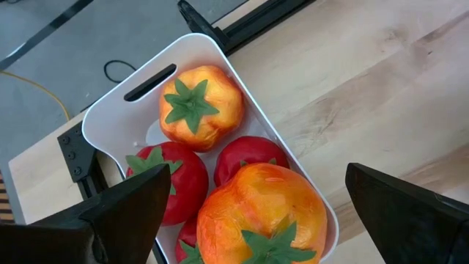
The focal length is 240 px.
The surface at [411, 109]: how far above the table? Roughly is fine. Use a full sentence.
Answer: The surface at [411, 109] is 0mm above the table.
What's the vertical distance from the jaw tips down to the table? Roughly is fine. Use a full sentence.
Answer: To bring its tips level with the table, the hand must descend 137mm.
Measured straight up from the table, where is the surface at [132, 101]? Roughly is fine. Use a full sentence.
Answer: Measured up from the table, the surface at [132, 101] is at 57mm.
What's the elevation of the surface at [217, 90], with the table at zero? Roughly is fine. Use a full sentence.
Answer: The surface at [217, 90] is 65mm above the table.
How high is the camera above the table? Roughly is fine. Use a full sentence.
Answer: The camera is 248mm above the table.
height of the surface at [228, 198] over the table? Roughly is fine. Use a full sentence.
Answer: The surface at [228, 198] is 108mm above the table.
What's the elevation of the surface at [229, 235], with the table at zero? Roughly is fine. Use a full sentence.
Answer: Relative to the table, the height of the surface at [229, 235] is 117mm.
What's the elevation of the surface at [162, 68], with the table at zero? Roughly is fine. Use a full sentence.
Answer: The surface at [162, 68] is 68mm above the table.
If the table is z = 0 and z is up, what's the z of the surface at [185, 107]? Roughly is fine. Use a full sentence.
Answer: Relative to the table, the height of the surface at [185, 107] is 68mm.
